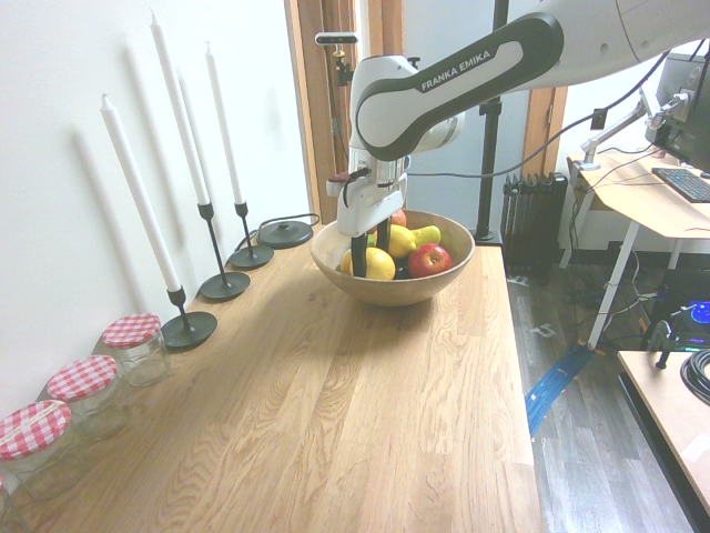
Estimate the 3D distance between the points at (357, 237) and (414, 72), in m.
0.25
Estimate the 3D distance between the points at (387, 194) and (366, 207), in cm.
8.4
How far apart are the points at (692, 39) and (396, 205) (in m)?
0.46
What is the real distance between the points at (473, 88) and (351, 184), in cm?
22.5
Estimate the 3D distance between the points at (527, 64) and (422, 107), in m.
0.12
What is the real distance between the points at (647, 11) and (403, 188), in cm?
44.0
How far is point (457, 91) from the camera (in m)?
0.49
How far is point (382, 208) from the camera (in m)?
0.73
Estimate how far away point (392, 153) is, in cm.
55.3
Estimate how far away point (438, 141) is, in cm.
59.8
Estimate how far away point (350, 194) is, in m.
0.65
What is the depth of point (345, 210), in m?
0.66
